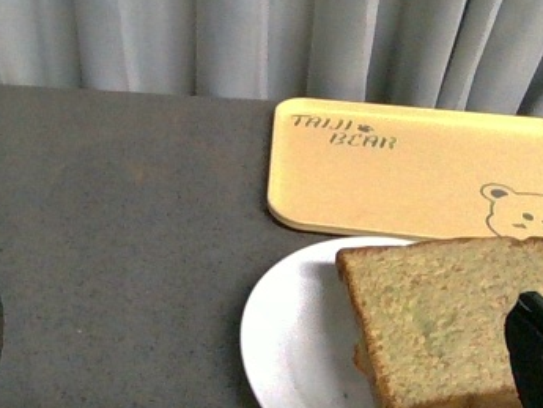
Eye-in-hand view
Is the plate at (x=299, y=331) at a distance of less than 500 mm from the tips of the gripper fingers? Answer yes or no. yes
